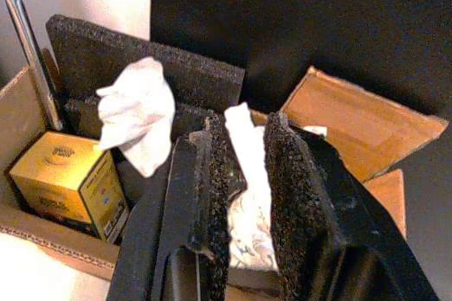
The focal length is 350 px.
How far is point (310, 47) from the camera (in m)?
0.34
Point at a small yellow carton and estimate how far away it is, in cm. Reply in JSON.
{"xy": [66, 179], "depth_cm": 43.0}
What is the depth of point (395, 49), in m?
0.32
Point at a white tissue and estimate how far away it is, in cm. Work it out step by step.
Position in the image: (135, 105)
Edge pixels: (100, 118), (173, 116)
Size in pixels = √((173 - 100)² + (118 - 116)²) = 73 px
Actual size ≈ 8.6 cm
Depth = focal length × actual size / size in pixels = 350 × 8.6 / 73 = 41.2 cm
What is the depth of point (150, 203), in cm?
7.2
